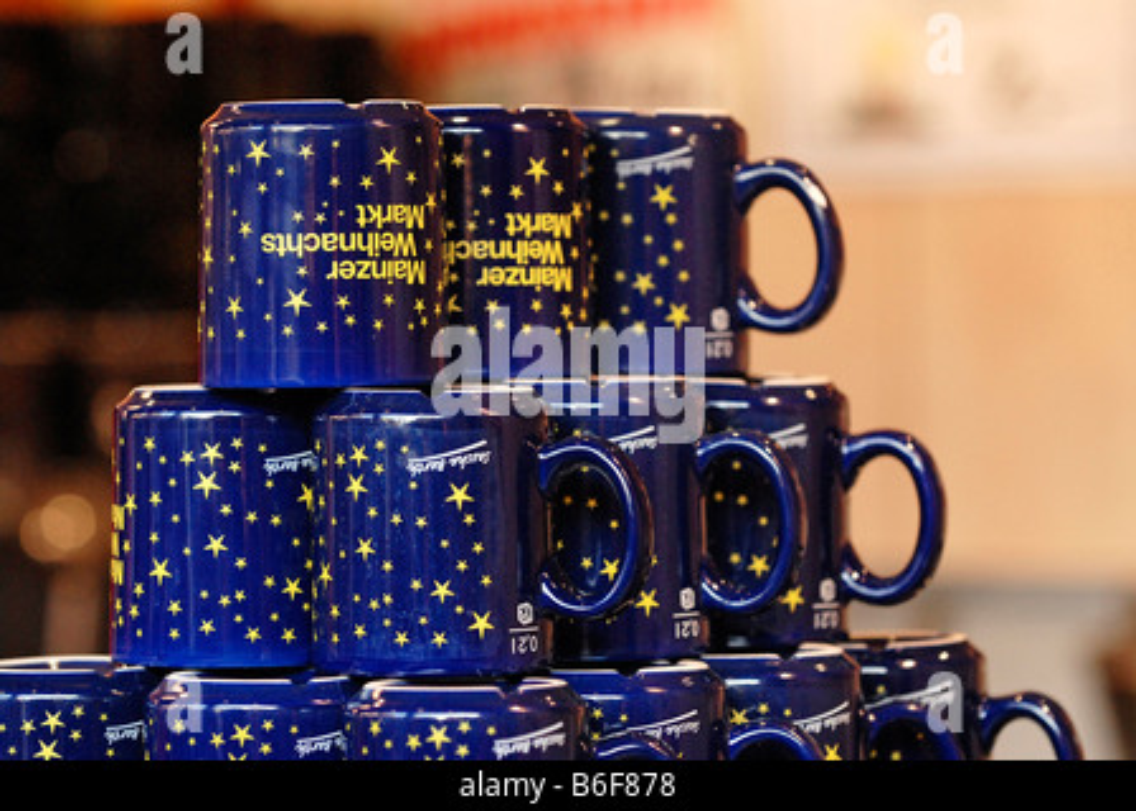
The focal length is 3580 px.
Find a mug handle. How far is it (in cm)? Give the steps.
Pixel: (632, 525)
Edge pixels: (597, 437), (604, 614)
Apparent size = sqrt((604 - 597)^2 + (614 - 437)^2) = 177 px
Physical size ≈ 5.8 cm
Depth = focal length * physical size / apparent size = 3580 * 5.8 / 177 = 117.3 cm
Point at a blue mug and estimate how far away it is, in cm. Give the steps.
Pixel: (455, 533)
Edge pixels: (315, 551), (647, 505)
Apparent size = sqrt((647 - 315)^2 + (551 - 505)^2) = 335 px
Physical size ≈ 10.8 cm
Depth = focal length * physical size / apparent size = 3580 * 10.8 / 335 = 115.4 cm
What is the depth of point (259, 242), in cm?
120.1
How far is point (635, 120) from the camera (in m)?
1.294
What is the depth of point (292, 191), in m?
1.196
